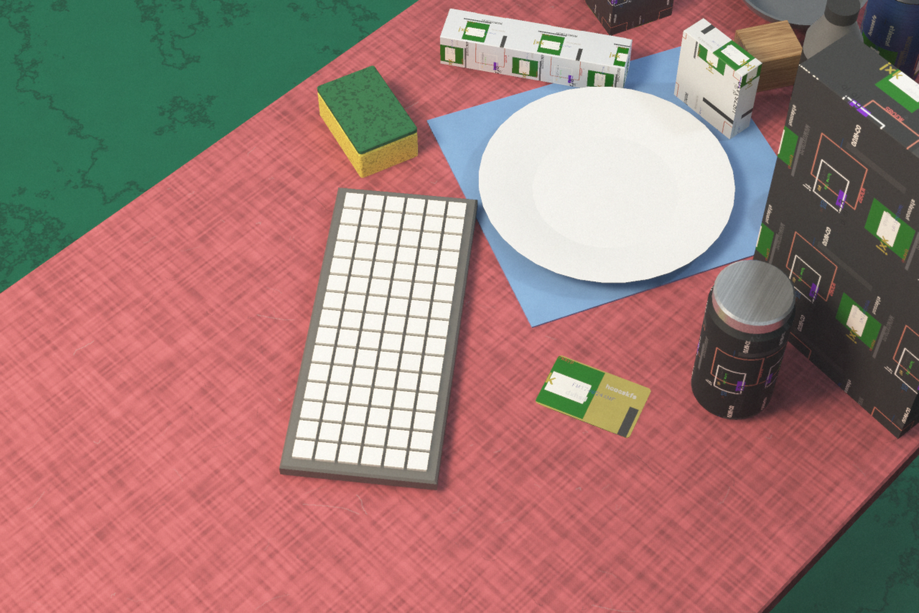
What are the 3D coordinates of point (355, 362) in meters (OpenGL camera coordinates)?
(-0.089, -0.048, -1.371)

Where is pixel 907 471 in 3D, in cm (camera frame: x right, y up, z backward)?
(66.9, -24.7, -239.5)

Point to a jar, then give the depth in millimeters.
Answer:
[743,339], 1255 millimeters

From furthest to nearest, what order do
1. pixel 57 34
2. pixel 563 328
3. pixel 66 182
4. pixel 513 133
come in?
1. pixel 57 34
2. pixel 66 182
3. pixel 513 133
4. pixel 563 328

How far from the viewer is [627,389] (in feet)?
4.501

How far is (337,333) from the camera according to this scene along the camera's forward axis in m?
1.389

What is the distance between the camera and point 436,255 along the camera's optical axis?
4.704 feet

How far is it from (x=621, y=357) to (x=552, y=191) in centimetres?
19.1

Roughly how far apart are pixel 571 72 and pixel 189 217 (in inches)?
15.53

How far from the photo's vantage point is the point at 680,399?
4.484 ft

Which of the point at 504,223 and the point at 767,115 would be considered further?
the point at 767,115

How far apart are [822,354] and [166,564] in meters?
0.573

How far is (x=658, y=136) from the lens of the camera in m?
1.527

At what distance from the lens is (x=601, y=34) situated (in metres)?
1.565

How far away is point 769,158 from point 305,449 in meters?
0.534

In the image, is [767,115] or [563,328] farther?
[767,115]

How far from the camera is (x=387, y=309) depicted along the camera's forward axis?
1403mm

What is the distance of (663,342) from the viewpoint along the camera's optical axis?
140.1cm
